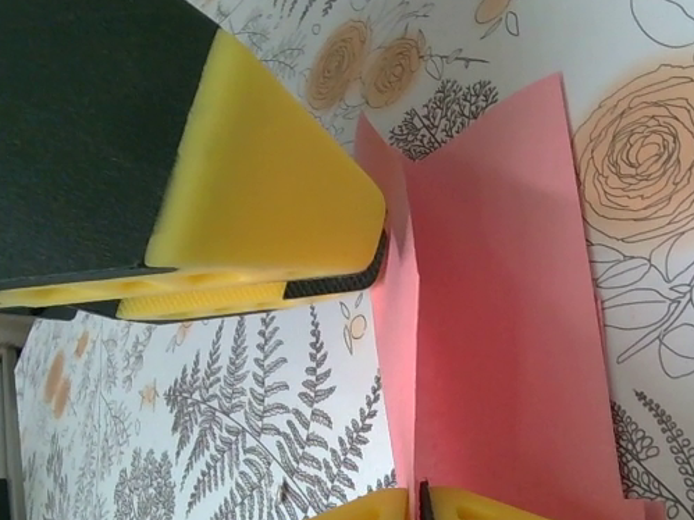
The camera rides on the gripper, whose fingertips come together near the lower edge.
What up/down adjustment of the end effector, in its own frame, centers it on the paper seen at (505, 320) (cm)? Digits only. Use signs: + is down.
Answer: -1.6
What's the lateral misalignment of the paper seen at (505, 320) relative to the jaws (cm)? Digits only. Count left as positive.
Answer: -2.0
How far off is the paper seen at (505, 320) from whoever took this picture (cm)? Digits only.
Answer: 12.3
